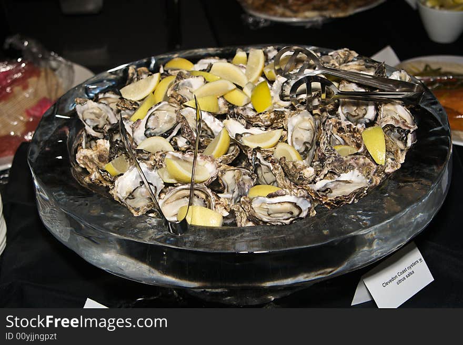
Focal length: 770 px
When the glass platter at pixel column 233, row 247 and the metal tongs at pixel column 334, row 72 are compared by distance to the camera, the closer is the glass platter.
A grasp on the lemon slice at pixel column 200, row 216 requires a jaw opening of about 2.5 cm.
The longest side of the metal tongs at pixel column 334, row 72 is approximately 22.7 cm.
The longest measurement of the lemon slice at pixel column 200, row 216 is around 6.0 cm.
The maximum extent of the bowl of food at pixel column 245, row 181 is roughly 57.6 cm.
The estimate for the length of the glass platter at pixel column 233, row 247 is 50.9 cm.
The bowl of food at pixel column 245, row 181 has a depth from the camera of 105.6 cm.
